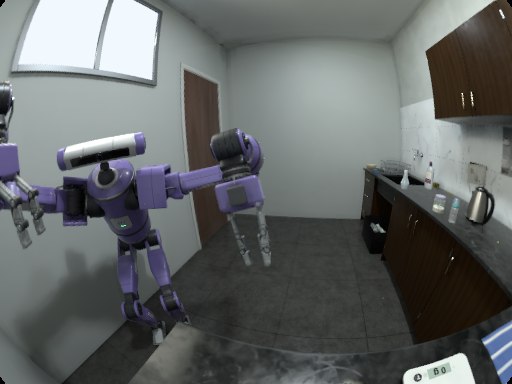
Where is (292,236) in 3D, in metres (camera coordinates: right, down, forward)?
(0.448, 0.546, 2.263)

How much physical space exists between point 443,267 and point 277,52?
9.809 feet

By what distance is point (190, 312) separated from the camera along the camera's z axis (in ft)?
3.83

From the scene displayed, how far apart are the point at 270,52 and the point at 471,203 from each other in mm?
2870

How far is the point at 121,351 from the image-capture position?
70.4 cm

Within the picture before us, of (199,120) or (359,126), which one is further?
(359,126)

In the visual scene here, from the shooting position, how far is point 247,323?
1085 millimetres

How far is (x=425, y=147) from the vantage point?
145.8cm

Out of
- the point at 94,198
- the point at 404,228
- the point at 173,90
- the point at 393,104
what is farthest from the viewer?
the point at 393,104

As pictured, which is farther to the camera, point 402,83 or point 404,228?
point 402,83

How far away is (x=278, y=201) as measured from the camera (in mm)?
2847

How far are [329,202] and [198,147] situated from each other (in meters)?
1.93

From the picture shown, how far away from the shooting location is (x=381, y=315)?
37.33 inches

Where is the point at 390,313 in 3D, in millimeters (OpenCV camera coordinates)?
(977, 882, 936)

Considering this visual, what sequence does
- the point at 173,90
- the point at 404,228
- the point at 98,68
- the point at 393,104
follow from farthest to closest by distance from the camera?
the point at 393,104 → the point at 173,90 → the point at 404,228 → the point at 98,68

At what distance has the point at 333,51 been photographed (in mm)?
2002

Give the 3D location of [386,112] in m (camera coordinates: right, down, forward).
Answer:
(1.802, -1.098, 2.037)

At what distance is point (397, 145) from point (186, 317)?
10.099 ft

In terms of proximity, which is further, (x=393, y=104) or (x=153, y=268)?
(x=393, y=104)

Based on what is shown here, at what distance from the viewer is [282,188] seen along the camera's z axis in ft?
9.10

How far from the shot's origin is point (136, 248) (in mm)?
923

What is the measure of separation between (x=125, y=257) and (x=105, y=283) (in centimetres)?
39.4

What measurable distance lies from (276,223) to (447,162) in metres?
2.25
